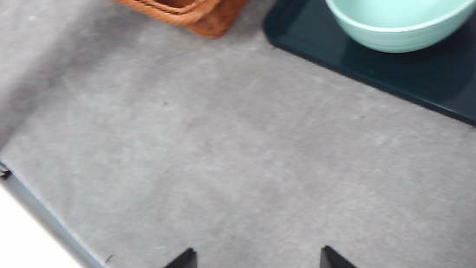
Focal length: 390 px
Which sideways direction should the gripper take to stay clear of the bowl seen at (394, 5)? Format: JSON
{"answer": "left"}
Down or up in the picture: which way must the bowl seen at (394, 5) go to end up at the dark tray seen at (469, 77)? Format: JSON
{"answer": "down"}
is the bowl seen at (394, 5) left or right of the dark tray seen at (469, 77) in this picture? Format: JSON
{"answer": "left"}
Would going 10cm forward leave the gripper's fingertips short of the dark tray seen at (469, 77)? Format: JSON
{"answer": true}
